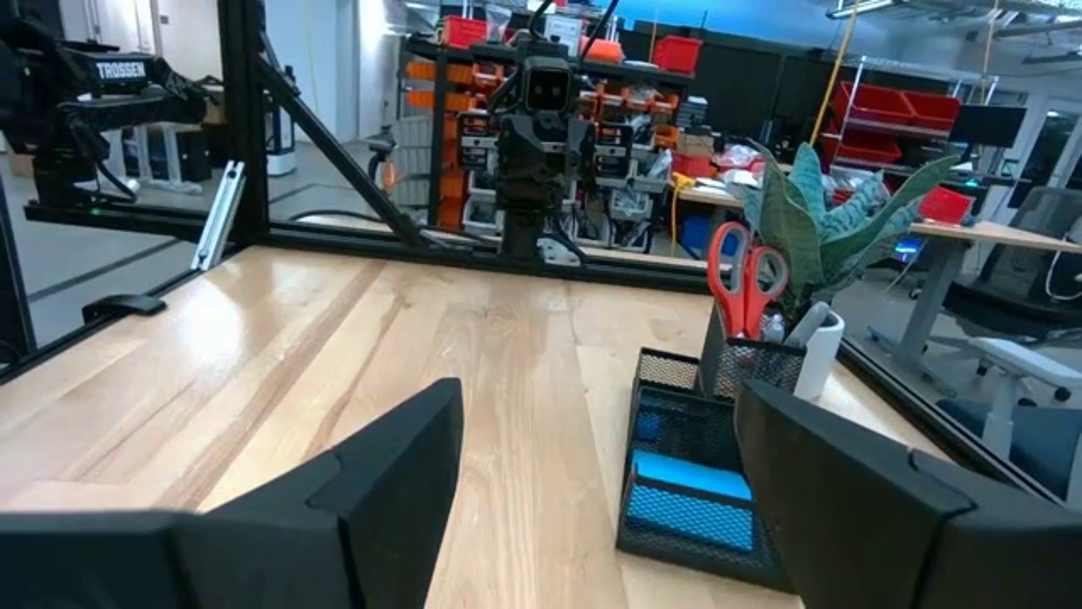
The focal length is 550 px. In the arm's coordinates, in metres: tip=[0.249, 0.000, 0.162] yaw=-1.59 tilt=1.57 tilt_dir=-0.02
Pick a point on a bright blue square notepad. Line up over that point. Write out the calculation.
Bright blue square notepad: at (700, 518)
Going straight down, the gripper lands: below the picture
Error right in the picture ≈ 0.105 m
Error up in the picture ≈ 0.164 m
Picture right, in the arm's axes = (cos(yaw), sin(yaw)) = (cos(-1.59), sin(-1.59)) = (-0.019, -1.000)
Picture up, in the arm's axes = (-sin(yaw), cos(yaw)) = (1.000, -0.019)
Move = error right · picture right + error up · picture up = 0.105 · (-0.019, -1.000) + 0.164 · (1.000, -0.019) = (0.162, -0.108) m
New position = tip + move = (0.249, 0.000) + (0.162, -0.108) = (0.411, -0.108) m
Distance to move = √(0.162² + (-0.108)²) = 0.195 m
Lined up to begin with (within 0.02 m)? 0.195 ≥ 0.02, so no
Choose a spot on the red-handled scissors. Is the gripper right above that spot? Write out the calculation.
Red-handled scissors: at (753, 290)
Going straight down, the gripper lands: below the picture
Error right in the picture ≈ 0.164 m
Error up in the picture ≈ 0.309 m
Picture right, in the arm's axes = (cos(yaw), sin(yaw)) = (cos(-1.59), sin(-1.59)) = (-0.019, -1.000)
Picture up, in the arm's axes = (-sin(yaw), cos(yaw)) = (1.000, -0.019)
Move = error right · picture right + error up · picture up = 0.164 · (-0.019, -1.000) + 0.309 · (1.000, -0.019) = (0.306, -0.170) m
New position = tip + move = (0.249, 0.000) + (0.306, -0.170) = (0.555, -0.170) m
Distance to move = √(0.306² + (-0.170)²) = 0.350 m
Lined up (within 0.02 m)? 0.350 ≥ 0.02, so no
